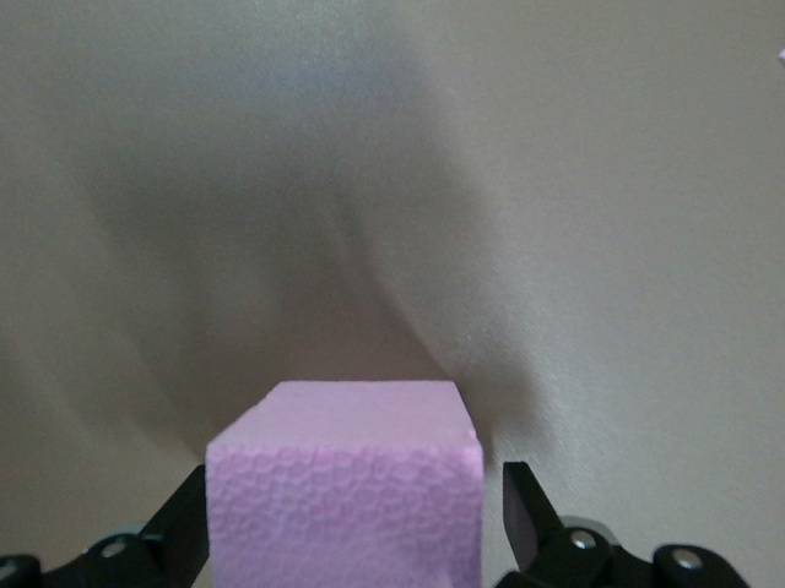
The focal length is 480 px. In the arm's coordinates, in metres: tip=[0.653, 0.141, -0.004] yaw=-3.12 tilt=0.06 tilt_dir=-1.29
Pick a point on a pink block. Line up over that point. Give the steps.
Pink block: at (345, 484)
Going straight down, the gripper lands at: (364, 468)
Error right in the image ≈ 0.000 m
Error up in the image ≈ 0.022 m (measured in the arm's xy plane; from this camera angle, the point appears below the landing spot)
Image right, in the arm's axes = (cos(yaw), sin(yaw)) = (cos(-3.12), sin(-3.12)) = (-1.000, -0.022)
Image up, in the arm's axes = (-sin(yaw), cos(yaw)) = (0.022, -1.000)
Move = error right * image right + error up * image up = 0.000 * (-1.000, -0.022) + 0.022 * (0.022, -1.000) = (0.000, -0.022) m
Target = tip + move = (0.653, 0.141) + (0.000, -0.022) = (0.653, 0.119) m
Distance to move = sqrt(0.000^2 + (-0.022)^2) = 0.022 m
Lined up before the move (within 0.02 m)? 0.022 >= 0.02, so no
